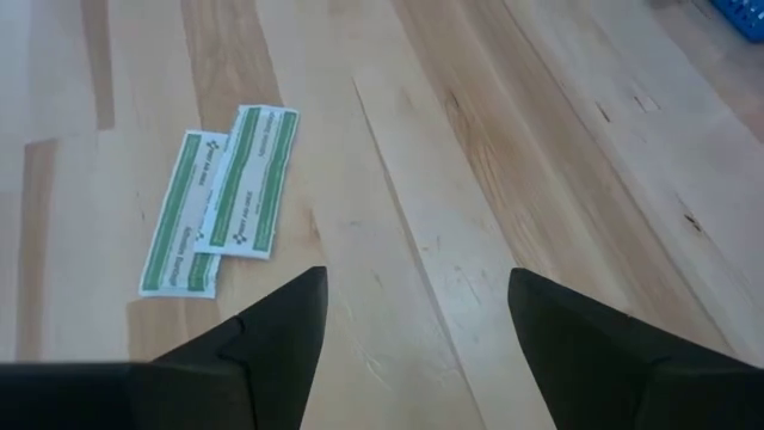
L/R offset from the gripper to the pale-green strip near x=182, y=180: 11.5cm left
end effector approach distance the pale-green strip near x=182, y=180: 9.7cm
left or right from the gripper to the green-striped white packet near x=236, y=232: left
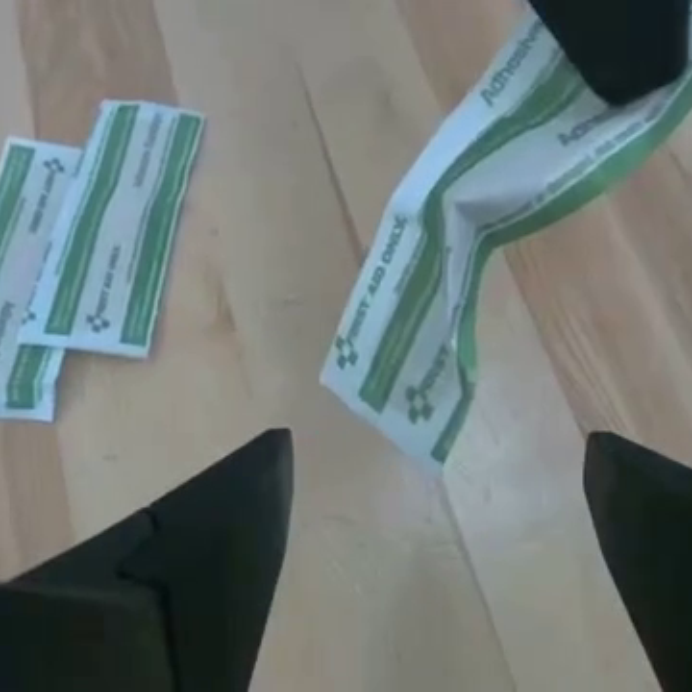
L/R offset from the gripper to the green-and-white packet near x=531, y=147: 1.1cm right
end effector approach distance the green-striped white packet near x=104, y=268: 8.6cm
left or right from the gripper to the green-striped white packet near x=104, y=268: left
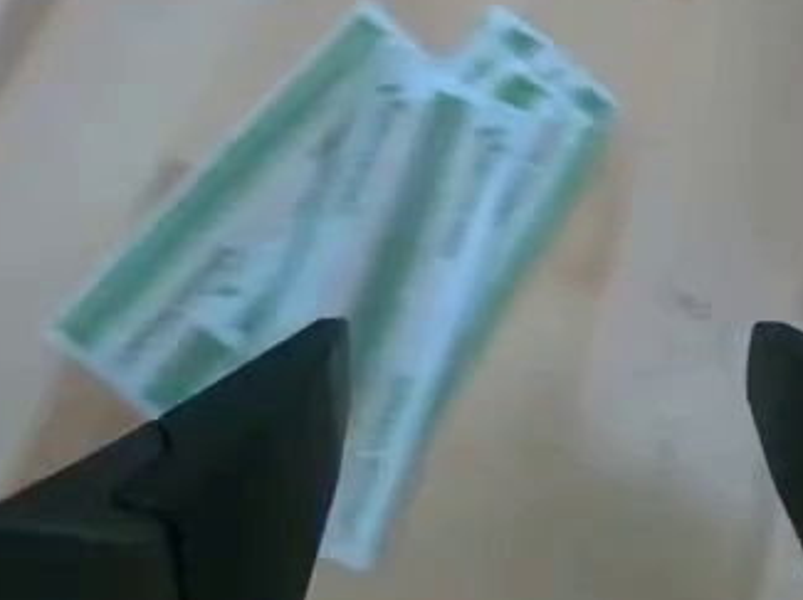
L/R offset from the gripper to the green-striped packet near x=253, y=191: 5.5cm left
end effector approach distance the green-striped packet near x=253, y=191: 5.5cm
